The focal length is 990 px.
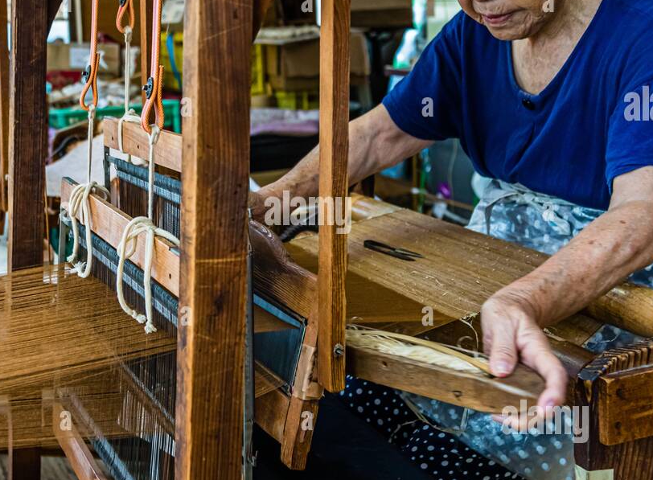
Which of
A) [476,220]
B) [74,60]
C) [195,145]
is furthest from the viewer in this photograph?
[74,60]

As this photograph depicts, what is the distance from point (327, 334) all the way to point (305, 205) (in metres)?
0.82

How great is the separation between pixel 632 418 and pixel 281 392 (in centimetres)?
46

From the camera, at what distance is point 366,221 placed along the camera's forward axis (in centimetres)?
213

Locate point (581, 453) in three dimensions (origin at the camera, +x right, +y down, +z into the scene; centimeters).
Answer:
(32, 27, 127)

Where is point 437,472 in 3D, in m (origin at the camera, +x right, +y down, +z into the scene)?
(0.21, 0.43, 1.85)

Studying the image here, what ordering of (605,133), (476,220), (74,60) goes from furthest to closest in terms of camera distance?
(74,60)
(476,220)
(605,133)

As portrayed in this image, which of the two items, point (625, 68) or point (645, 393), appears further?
point (625, 68)

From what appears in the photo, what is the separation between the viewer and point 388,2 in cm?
644

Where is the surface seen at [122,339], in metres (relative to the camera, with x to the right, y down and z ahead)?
(-0.29, 0.14, 1.42)

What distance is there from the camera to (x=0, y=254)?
115 inches

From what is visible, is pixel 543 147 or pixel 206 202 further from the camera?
pixel 543 147

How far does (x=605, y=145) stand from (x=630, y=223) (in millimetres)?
351

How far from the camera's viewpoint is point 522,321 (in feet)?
4.11

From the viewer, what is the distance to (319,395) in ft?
4.30

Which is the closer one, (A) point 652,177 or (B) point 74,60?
(A) point 652,177

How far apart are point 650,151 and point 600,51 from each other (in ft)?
0.95

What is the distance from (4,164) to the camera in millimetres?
2777

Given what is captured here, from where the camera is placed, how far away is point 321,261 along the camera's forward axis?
122 cm

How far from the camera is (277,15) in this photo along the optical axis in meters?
7.32

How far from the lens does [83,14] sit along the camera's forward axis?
25.8ft

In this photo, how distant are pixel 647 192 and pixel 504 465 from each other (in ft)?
1.89

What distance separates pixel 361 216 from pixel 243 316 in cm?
107
